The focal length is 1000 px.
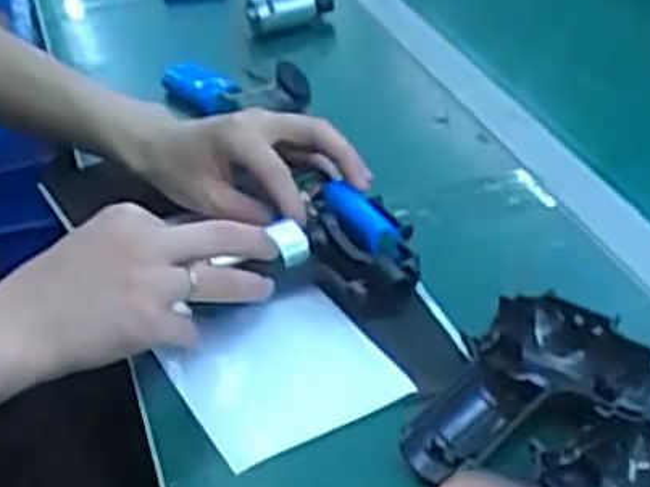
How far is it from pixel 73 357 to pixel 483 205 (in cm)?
32.4

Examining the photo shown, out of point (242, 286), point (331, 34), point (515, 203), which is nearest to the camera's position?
point (242, 286)

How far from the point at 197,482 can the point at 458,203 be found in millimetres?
308

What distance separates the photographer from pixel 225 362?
57.6 centimetres

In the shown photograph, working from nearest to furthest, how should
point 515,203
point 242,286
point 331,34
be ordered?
point 242,286
point 515,203
point 331,34

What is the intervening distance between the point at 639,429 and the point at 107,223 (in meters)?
0.29

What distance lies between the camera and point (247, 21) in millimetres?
979

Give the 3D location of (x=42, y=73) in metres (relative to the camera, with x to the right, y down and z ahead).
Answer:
(-0.198, -0.118, 0.713)

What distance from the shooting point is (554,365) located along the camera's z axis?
1.761ft

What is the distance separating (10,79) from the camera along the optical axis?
73.2 cm

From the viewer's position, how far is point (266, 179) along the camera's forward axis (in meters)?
0.63

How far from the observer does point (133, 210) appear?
53.7 centimetres

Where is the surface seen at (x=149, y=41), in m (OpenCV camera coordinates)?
(-0.194, -0.220, 1.125)

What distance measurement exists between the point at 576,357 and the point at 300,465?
16.4 centimetres

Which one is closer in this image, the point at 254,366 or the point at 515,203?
the point at 254,366

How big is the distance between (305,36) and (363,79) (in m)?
0.09

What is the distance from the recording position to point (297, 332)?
22.91 inches

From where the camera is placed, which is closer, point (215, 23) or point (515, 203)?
point (515, 203)

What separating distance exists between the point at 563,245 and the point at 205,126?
0.25 meters

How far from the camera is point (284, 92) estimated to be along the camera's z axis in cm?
85.2

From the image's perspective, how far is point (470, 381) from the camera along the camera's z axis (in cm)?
51.7

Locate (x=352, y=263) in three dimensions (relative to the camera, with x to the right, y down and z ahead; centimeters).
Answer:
(1.6, 1.3, 58.7)
